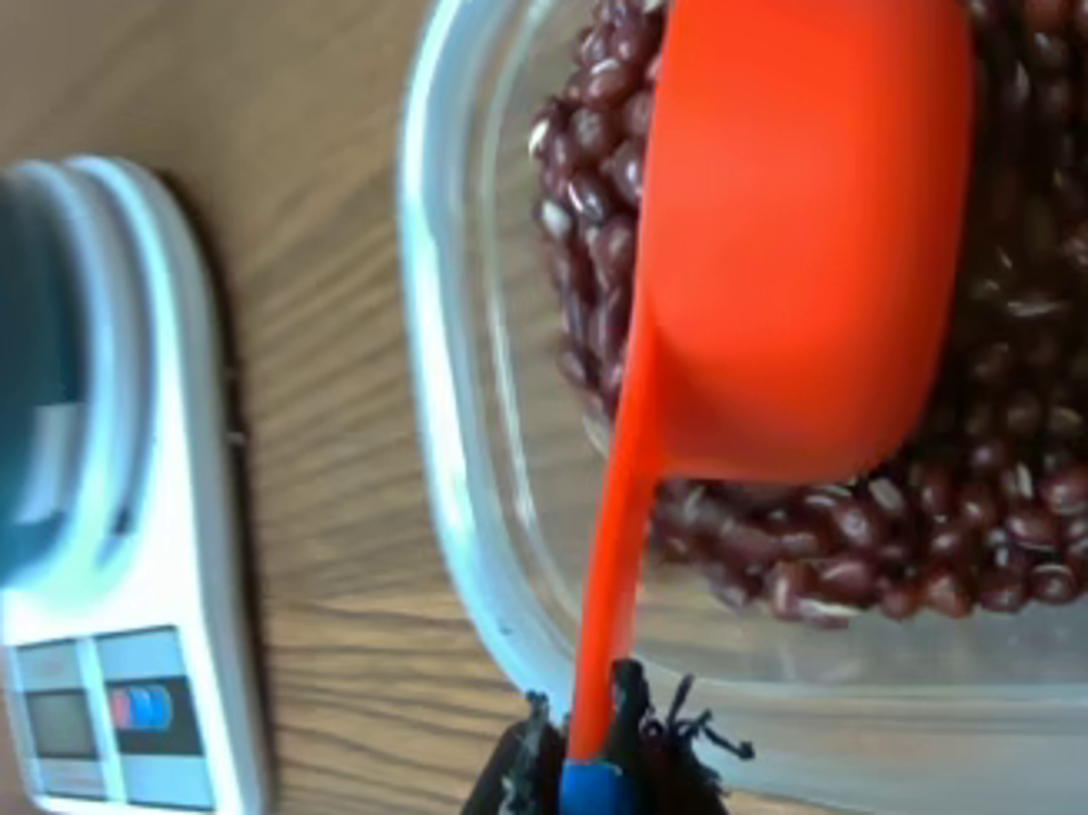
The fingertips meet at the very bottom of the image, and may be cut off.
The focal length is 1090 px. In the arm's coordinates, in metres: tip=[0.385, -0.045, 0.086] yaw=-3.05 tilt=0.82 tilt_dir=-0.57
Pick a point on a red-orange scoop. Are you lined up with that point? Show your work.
Red-orange scoop: at (816, 78)
Spot straight below the gripper: (1027, 630)
Gap right in the picture ~ 0.012 m (as if seen from straight overhead; perspective puts the point's pixel left of the landing spot)
Gap up in the picture ~ 0.063 m
Picture right, in the arm's axes = (cos(yaw), sin(yaw)) = (cos(-3.05), sin(-3.05)) = (-0.996, -0.091)
Picture up, in the arm's axes = (-sin(yaw), cos(yaw)) = (0.091, -0.996)
Move = gap right * picture right + gap up * picture up = 0.012 * (-0.996, -0.091) + 0.063 * (0.091, -0.996) = (-0.006, -0.064) m
Target = tip + move = (0.385, -0.045) + (-0.006, -0.064) = (0.379, -0.109) m
Length of the move = sqrt((-0.006)**2 + (-0.064)**2) = 0.064 m
Lined up (within 0.02 m)? 0.064 >= 0.02, so no
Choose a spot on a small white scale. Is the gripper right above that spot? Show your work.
Small white scale: at (128, 673)
Spot straight below the gripper: (1027, 630)
Gap right in the picture ~ -0.274 m
Gap up in the picture ~ -0.047 m
Picture right, in the arm's axes = (cos(yaw), sin(yaw)) = (cos(-3.05), sin(-3.05)) = (-0.996, -0.091)
Picture up, in the arm's axes = (-sin(yaw), cos(yaw)) = (0.091, -0.996)
Move = gap right * picture right + gap up * picture up = -0.274 * (-0.996, -0.091) + (-0.047) * (0.091, -0.996) = (0.269, 0.072) m
Target = tip + move = (0.385, -0.045) + (0.269, 0.072) = (0.654, 0.027) m
Length of the move = sqrt(0.269**2 + 0.072**2) = 0.278 m
Lined up (within 0.02 m)? 0.278 >= 0.02, so no
